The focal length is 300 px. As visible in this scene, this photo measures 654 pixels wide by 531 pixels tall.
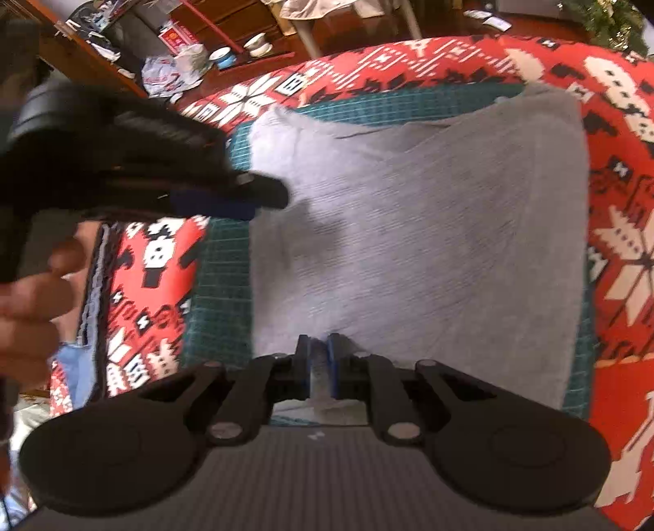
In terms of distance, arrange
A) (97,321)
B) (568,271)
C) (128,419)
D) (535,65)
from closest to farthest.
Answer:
(128,419) < (568,271) < (535,65) < (97,321)

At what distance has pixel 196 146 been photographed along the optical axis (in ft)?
0.34

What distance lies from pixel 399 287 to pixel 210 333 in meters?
0.15

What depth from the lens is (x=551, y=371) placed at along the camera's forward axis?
112 mm

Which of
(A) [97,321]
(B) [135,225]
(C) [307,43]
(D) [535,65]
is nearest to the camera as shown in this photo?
(D) [535,65]

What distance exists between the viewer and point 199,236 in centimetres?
26.8

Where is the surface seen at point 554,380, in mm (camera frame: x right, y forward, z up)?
(121, 110, -56)

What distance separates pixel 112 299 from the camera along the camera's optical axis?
0.30 meters

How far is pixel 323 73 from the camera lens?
11.08 inches

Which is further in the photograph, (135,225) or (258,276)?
(135,225)

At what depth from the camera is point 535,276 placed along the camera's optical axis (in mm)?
129

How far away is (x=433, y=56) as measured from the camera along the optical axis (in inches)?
9.13

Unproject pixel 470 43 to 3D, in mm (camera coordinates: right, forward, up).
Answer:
(162, 219, 237)

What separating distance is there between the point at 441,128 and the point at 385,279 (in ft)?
0.38

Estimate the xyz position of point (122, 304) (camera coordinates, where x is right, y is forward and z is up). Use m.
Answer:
(-0.218, 0.292, -0.040)

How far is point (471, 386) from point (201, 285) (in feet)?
0.74

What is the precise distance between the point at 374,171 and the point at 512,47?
0.23 meters

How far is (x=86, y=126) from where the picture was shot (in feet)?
0.22

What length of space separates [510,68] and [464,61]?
47 mm

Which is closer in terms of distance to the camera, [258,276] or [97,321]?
[258,276]

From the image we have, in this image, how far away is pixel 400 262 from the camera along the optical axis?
0.16 m

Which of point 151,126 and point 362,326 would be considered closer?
point 151,126
